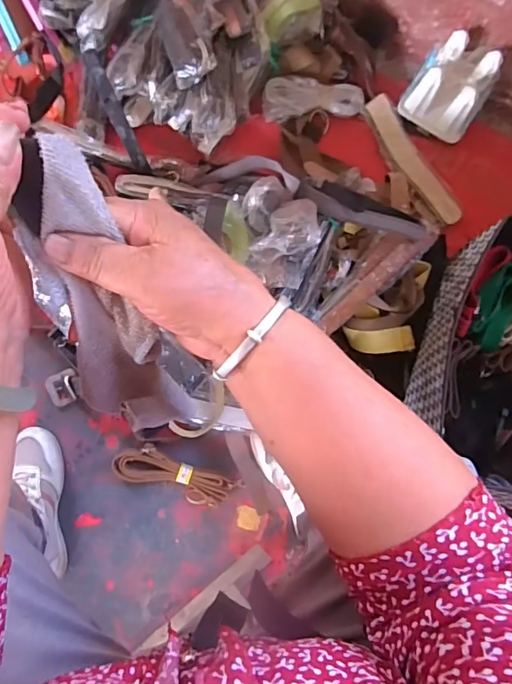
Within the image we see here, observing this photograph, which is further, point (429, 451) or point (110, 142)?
point (110, 142)

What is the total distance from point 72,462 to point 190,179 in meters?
0.497

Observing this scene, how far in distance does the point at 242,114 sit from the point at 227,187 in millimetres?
106

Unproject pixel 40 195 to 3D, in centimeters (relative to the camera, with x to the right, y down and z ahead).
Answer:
(-10.5, -6.9, 23.7)

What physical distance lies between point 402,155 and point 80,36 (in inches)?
20.64

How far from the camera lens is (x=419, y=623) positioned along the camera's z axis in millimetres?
251

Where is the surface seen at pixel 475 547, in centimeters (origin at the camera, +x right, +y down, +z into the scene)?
(11.7, 11.1, 26.0)

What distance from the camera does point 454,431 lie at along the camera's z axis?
77.3 cm

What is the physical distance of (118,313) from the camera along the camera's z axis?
259mm

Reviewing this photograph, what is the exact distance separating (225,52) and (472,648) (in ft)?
2.635

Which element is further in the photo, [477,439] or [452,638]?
[477,439]

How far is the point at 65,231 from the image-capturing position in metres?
0.241

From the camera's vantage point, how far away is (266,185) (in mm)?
620

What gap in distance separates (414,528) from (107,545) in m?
0.639

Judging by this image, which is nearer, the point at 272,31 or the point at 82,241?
the point at 82,241

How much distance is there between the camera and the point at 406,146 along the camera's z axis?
86.4 cm

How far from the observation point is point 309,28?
0.816 meters

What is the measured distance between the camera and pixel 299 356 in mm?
250

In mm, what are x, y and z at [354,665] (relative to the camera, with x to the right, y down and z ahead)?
(54, 180, 255)

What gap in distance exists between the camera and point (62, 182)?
0.234m

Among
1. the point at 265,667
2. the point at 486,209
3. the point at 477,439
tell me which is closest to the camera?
the point at 265,667

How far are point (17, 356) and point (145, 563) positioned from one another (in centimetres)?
61.4

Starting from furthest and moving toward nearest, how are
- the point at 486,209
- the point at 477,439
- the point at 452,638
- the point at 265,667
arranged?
the point at 486,209 → the point at 477,439 → the point at 265,667 → the point at 452,638
